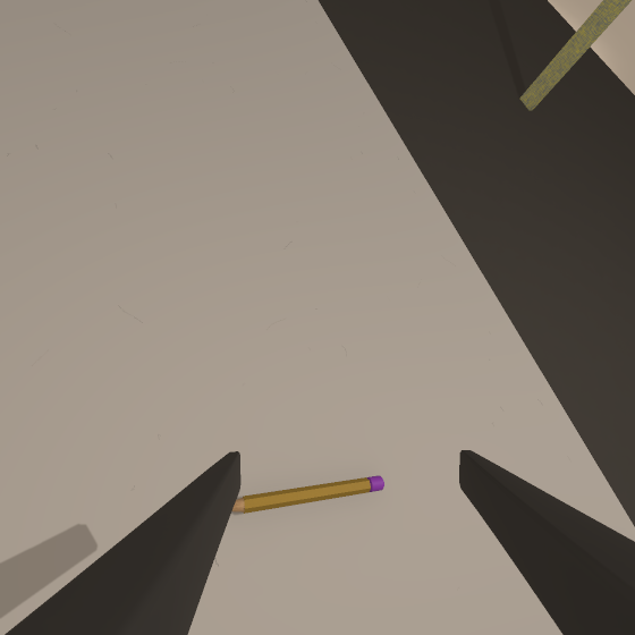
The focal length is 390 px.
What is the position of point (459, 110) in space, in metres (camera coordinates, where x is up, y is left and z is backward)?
(1.165, -0.801, -2.176)

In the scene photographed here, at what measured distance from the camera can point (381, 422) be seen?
240mm

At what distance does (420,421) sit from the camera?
0.25 meters

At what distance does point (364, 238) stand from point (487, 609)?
9.83 inches

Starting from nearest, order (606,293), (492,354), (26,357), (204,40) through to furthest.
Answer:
(26,357)
(492,354)
(204,40)
(606,293)

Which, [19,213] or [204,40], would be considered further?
[204,40]

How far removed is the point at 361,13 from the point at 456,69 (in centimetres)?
67.2

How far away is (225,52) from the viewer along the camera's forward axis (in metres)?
0.36

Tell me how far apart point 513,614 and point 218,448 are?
18.8 centimetres

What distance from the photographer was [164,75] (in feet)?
1.03

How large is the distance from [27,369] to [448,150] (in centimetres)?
210.4

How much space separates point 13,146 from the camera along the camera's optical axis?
0.24m

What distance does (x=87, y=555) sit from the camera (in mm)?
163

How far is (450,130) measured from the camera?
203.2cm

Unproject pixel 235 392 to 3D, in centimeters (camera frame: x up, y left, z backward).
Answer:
(-4.2, 4.6, -21.6)

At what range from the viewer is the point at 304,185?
0.31m

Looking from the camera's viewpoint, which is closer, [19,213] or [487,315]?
[19,213]

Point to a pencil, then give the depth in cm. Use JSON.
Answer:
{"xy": [307, 494], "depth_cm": 19.8}
